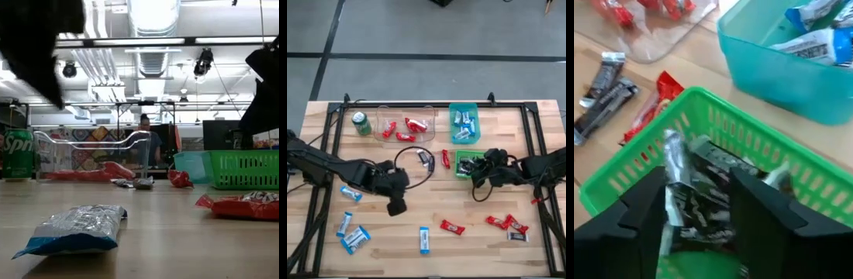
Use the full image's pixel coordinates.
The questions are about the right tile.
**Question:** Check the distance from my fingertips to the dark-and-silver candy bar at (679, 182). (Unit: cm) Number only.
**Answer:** 5.9

